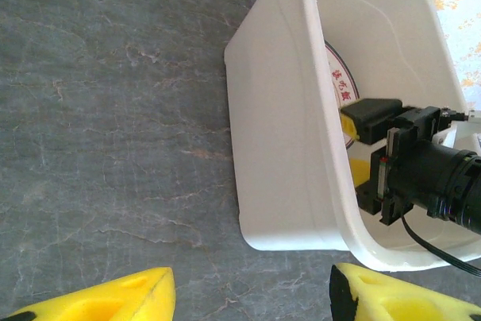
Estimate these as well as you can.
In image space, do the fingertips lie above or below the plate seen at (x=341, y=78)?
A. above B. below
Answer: B. below
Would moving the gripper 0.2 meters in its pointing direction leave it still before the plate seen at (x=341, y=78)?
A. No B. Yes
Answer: B. Yes
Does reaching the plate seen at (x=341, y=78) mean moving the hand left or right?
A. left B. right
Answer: B. right
